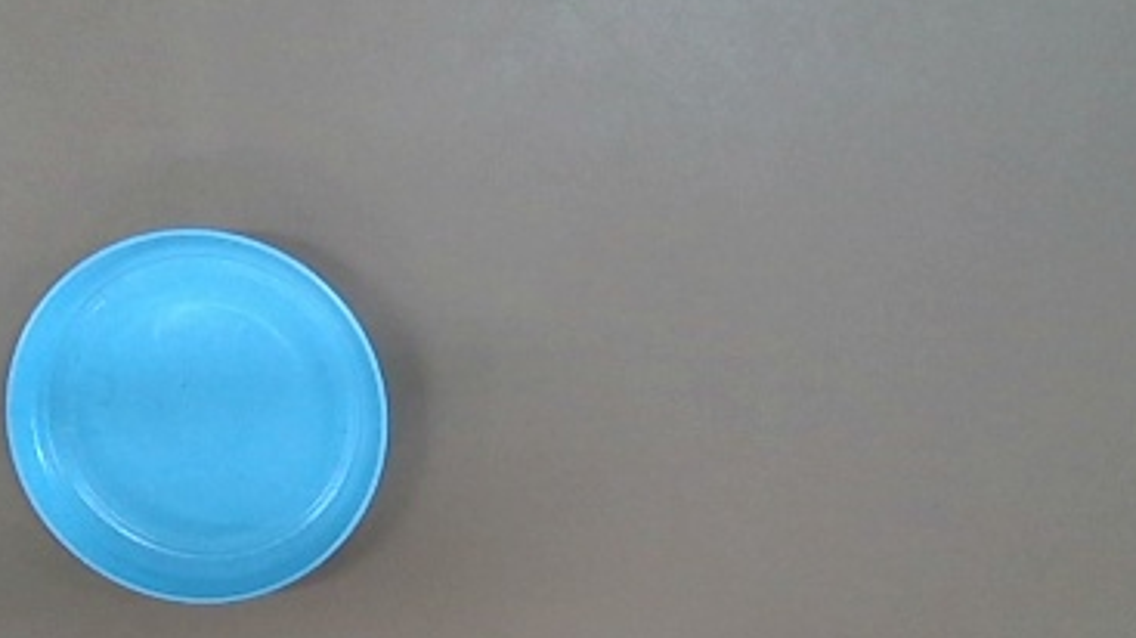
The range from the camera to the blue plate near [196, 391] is 637 mm.
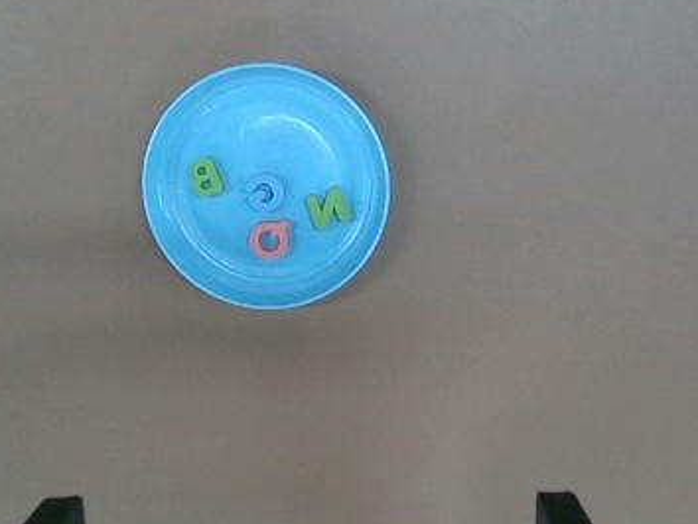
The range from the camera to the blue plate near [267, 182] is 622 mm.
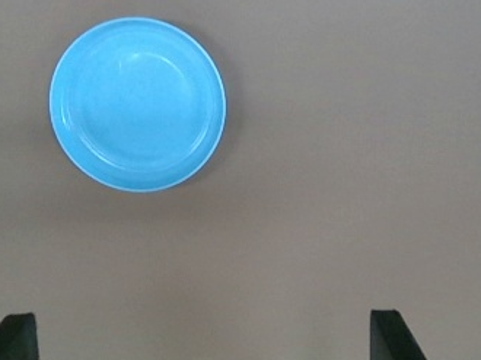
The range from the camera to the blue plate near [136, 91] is 648 mm.
